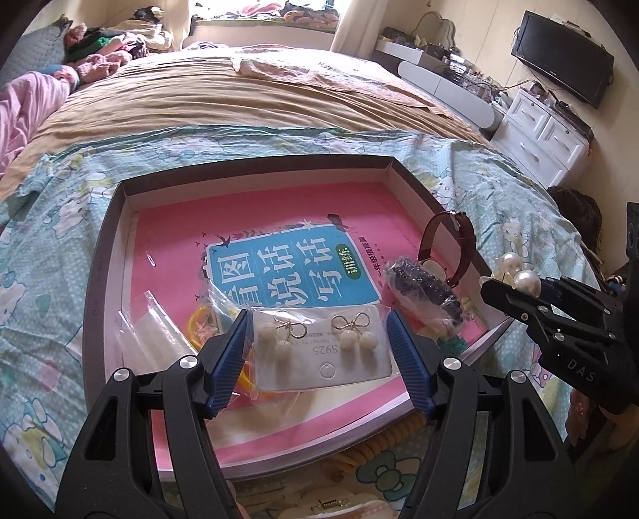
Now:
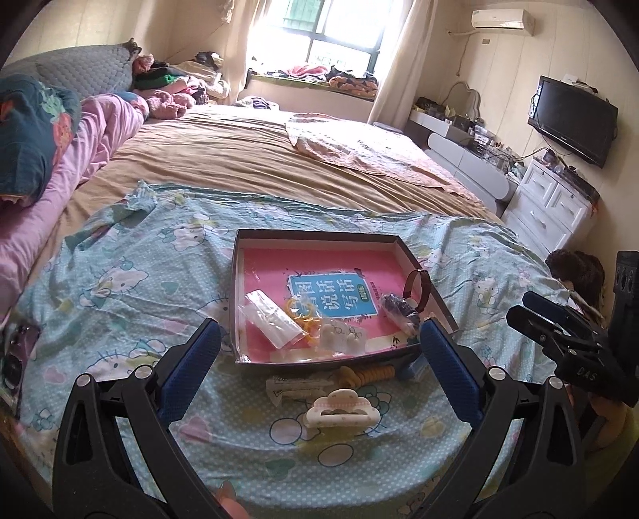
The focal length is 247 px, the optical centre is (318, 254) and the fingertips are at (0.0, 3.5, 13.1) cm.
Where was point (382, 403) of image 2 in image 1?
[405, 478]
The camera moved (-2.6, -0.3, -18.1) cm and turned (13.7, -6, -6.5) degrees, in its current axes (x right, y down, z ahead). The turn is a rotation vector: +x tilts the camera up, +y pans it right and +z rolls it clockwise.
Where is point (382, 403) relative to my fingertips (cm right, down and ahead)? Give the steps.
In image 1: (405, 478)
Lens distortion: too large to triangulate
Depth by eye ≈ 24.0 cm
Right of the camera ≈ 7.3 cm
Down from the camera ≈ 17.2 cm
From the fingertips = (right, down, depth) − fingertips = (7.3, 17.2, 24.0) − (0.0, 3.5, 13.1) = (7.3, 13.7, 10.9) cm
Between the fingers? no
